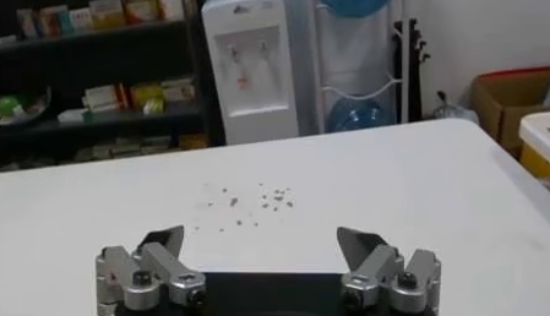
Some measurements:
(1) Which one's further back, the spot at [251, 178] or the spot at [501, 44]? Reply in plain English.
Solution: The spot at [501, 44] sits farther back.
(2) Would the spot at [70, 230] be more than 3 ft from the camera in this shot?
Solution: Nope.
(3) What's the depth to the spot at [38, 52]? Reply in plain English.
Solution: That's 6.0 ft.
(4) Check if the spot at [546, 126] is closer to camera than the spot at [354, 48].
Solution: Yep.
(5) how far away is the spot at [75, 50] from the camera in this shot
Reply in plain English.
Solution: 6.0 ft, roughly.
